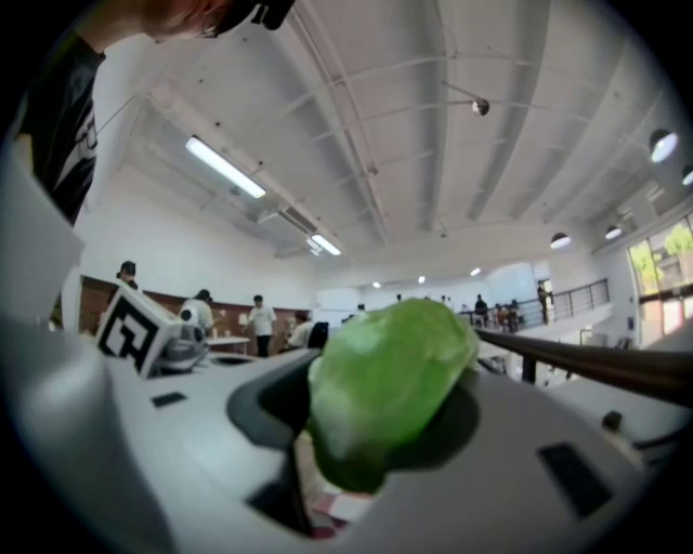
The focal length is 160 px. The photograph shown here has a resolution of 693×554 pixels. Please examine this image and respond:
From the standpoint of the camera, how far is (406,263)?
4857 millimetres

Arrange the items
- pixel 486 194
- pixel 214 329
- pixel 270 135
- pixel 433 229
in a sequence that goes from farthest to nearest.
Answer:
1. pixel 433 229
2. pixel 486 194
3. pixel 214 329
4. pixel 270 135

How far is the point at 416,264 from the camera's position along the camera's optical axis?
15.540 feet

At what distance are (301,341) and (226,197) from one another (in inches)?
120.16

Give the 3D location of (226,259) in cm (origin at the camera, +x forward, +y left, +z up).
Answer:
(307.6, 272.8, 31.9)

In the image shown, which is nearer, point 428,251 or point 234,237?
point 234,237

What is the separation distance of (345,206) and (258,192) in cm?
193.0

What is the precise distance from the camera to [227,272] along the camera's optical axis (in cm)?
307.1

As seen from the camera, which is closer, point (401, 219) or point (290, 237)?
point (290, 237)

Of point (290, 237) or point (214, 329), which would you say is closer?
point (214, 329)

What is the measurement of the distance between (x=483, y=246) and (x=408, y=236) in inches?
90.61

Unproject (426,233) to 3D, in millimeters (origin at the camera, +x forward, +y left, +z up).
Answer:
(4706, -2323, 1254)

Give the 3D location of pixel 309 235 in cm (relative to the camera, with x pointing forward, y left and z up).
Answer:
(333.5, 88.3, 81.2)

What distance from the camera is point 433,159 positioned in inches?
95.05

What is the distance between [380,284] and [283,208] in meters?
3.985

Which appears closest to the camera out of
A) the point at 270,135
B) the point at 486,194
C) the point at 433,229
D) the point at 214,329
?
the point at 270,135

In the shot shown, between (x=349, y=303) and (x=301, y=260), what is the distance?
2.235 meters

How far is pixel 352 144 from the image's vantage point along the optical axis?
1.915m

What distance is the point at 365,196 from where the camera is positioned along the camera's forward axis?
302.0cm

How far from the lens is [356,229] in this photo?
444.1 cm

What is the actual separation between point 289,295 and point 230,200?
9.827ft

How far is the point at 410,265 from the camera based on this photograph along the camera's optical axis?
479.8cm

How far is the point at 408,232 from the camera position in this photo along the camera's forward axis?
15.732 ft
